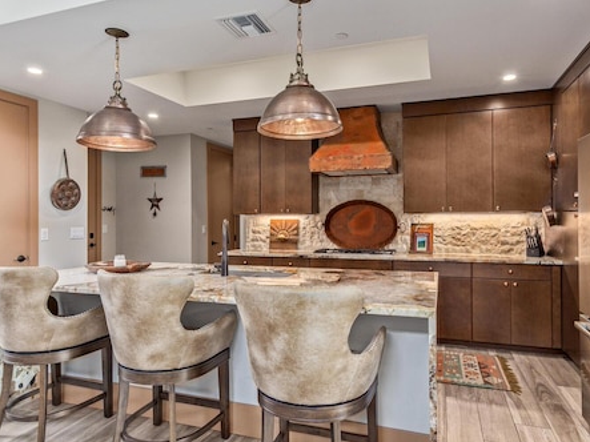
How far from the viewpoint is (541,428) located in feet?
7.98

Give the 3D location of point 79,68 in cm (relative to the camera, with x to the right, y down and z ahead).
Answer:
(-181, -129, 353)

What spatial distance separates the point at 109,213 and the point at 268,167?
2.77m

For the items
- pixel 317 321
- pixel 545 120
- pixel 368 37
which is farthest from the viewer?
pixel 545 120

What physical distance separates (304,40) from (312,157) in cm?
171

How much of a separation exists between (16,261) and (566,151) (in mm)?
5321

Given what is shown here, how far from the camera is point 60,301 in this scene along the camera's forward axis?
3043mm

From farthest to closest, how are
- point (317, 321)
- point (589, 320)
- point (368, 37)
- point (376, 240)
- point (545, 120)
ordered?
point (376, 240), point (545, 120), point (368, 37), point (589, 320), point (317, 321)

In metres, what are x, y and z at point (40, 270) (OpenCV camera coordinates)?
(-1.38, 0.27, 2.30)

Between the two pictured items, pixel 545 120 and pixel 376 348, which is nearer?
pixel 376 348

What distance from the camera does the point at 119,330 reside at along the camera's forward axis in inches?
79.5

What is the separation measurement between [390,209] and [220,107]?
231 cm

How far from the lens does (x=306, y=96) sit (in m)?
2.14

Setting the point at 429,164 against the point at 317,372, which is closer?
the point at 317,372

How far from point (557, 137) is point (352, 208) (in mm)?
2247

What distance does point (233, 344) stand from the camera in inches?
97.1

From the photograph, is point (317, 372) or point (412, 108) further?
point (412, 108)

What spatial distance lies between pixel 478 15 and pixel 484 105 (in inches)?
70.1

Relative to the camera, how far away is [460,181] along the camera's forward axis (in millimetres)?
4197

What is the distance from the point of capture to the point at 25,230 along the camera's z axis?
4.32 metres

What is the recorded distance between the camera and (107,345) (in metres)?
2.59

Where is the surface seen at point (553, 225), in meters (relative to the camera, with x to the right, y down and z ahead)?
(2.51, 0.05, 3.79)

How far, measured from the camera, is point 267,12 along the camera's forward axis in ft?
8.25
